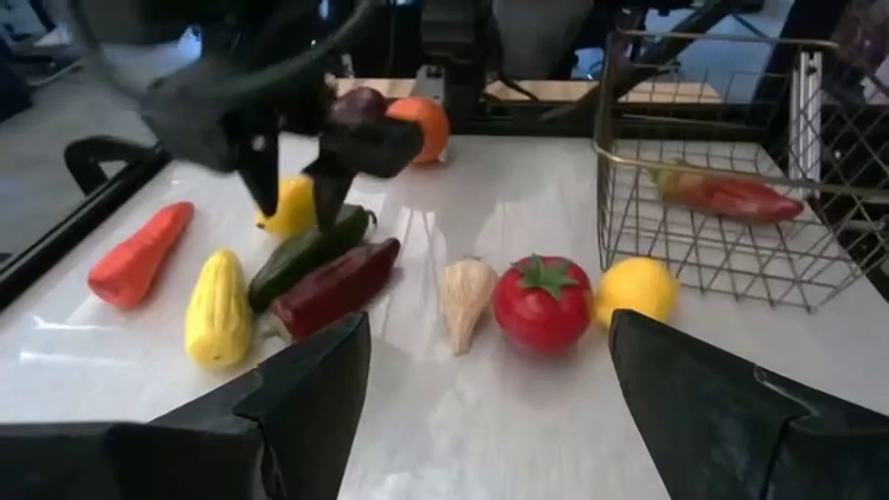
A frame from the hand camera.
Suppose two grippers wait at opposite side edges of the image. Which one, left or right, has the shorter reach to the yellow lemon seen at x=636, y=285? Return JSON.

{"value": "right"}

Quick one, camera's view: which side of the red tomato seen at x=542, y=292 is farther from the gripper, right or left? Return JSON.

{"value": "right"}

